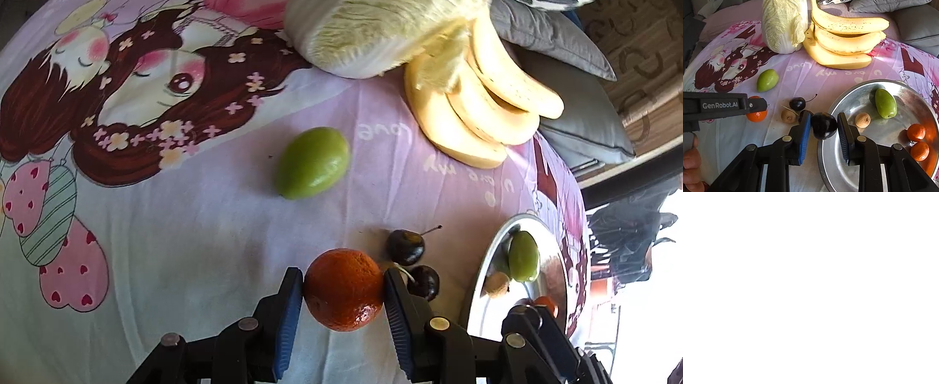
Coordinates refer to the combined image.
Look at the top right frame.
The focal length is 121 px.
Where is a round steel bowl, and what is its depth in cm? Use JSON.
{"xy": [840, 103], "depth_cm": 18.5}
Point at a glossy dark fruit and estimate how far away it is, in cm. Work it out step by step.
Position in the image: (823, 125)
Edges: (821, 112), (827, 138)
Size in pixels = sqrt((827 - 821)^2 + (138 - 112)^2) = 27 px
True size: about 2.9 cm
Depth = focal length * true size / size in pixels = 121 * 2.9 / 27 = 13.0 cm
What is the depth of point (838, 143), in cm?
17.1
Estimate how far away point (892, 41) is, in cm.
35.7
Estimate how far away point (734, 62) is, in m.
0.287
